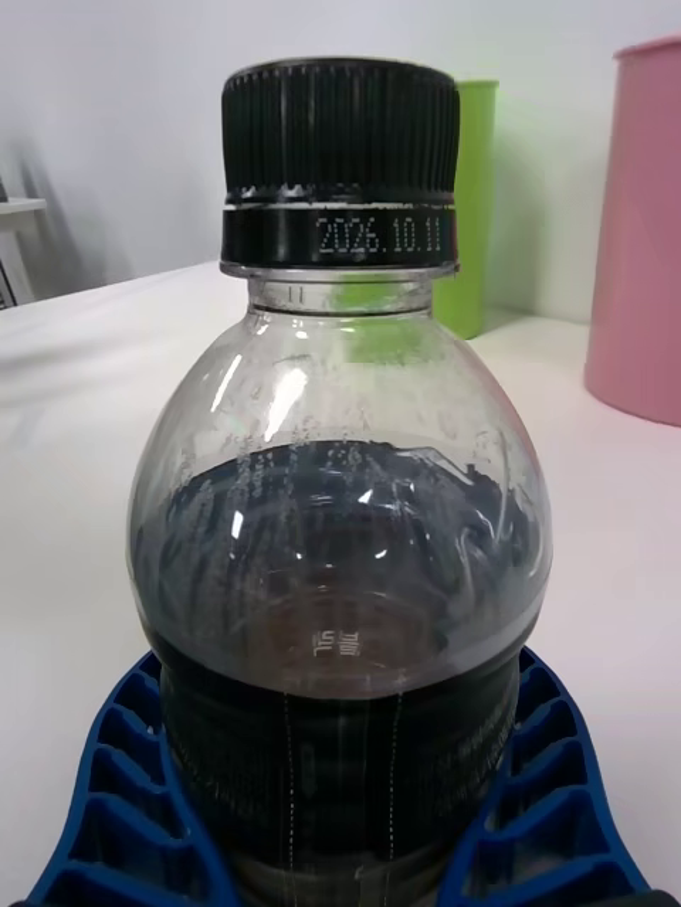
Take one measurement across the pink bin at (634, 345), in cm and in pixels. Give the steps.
Actual span ≈ 22.2 cm
Edges: (632, 48), (632, 413)
Apparent span = 413 - 48 = 365 px
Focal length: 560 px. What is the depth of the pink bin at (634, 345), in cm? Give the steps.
Distance = focal length × actual span / apparent span = 560 × 22.2 / 365 = 34.1 cm
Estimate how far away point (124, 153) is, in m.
1.194
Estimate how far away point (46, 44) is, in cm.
126.0
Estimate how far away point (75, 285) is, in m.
1.815
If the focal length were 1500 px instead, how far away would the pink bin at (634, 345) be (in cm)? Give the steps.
Distance = focal length × actual span / apparent span = 1500 × 22.2 / 365 = 91.2 cm
